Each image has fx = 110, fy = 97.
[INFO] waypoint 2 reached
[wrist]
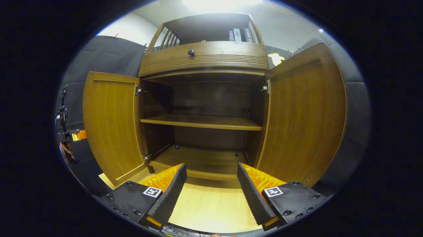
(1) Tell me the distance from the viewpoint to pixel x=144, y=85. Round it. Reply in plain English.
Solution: The scene depth at pixel x=144, y=85 is 40 centimetres.
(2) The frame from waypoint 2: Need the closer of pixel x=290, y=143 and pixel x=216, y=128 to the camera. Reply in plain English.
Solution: Between pixel x=290, y=143 and pixel x=216, y=128, the one closer to the camera is pixel x=290, y=143.
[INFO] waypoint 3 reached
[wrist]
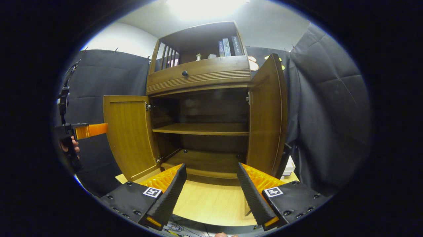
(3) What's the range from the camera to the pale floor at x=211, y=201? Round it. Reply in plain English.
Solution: The depth of the pale floor at x=211, y=201 is 38 centimetres.
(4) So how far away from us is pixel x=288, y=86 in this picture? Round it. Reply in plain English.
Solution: The z-distance from the camera to pixel x=288, y=86 is 82 centimetres.
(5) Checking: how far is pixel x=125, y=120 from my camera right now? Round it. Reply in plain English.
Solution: The camera is separated from pixel x=125, y=120 by 37 centimetres.
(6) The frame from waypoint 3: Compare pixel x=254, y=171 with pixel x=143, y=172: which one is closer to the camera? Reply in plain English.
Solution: Depth-wise, of pixel x=254, y=171 and pixel x=143, y=172, the nearer is pixel x=254, y=171.
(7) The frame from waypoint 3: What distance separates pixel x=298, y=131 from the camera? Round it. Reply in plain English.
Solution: The scene depth at pixel x=298, y=131 is 79 centimetres.
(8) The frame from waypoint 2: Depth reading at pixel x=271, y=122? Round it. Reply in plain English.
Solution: The distance from the camera to pixel x=271, y=122 is 29 centimetres.
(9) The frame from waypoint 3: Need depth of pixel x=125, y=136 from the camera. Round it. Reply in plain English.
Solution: Relative to the camera, pixel x=125, y=136 sits at a depth of 37 centimetres.
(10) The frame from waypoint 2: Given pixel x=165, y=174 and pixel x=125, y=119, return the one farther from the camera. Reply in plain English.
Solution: Of pixel x=165, y=174 and pixel x=125, y=119, the one sitting further away is pixel x=125, y=119.
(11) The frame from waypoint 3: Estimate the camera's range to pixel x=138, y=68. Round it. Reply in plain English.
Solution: The scene depth at pixel x=138, y=68 is 89 centimetres.
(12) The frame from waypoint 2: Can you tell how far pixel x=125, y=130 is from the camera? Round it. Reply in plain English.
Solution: The distance between the camera and pixel x=125, y=130 comes out to 32 centimetres.
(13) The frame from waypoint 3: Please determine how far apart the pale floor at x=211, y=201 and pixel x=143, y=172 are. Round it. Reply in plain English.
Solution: Straight-line distance, the pale floor at x=211, y=201 to pixel x=143, y=172: 42 centimetres.
